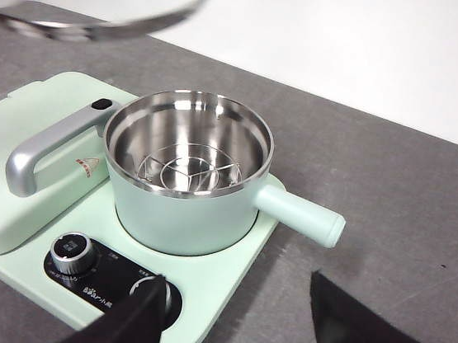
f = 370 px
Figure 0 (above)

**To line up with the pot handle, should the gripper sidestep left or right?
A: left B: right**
B

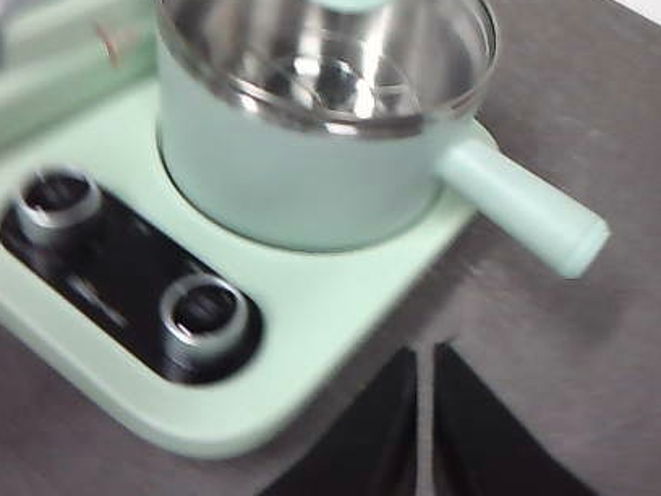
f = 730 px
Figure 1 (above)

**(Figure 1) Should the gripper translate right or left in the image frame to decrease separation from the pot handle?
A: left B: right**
B

